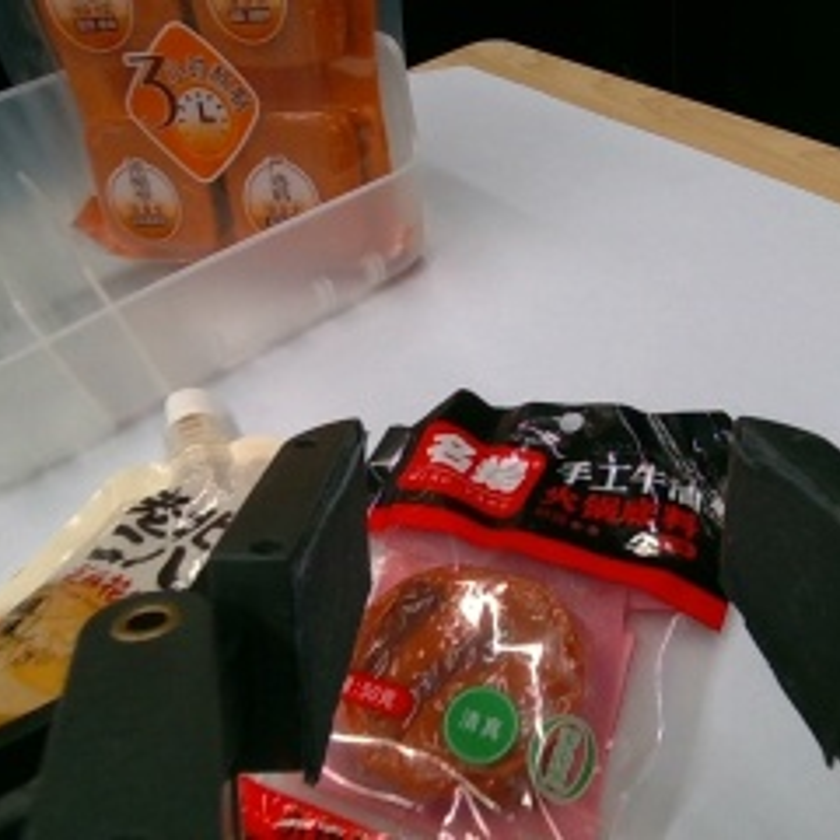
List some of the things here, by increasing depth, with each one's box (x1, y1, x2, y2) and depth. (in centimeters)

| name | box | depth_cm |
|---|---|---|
| red snack packet | [326, 528, 634, 836] | 17.4 |
| black red snack package | [242, 392, 732, 840] | 19.7 |
| orange snack package | [24, 0, 392, 262] | 31.2 |

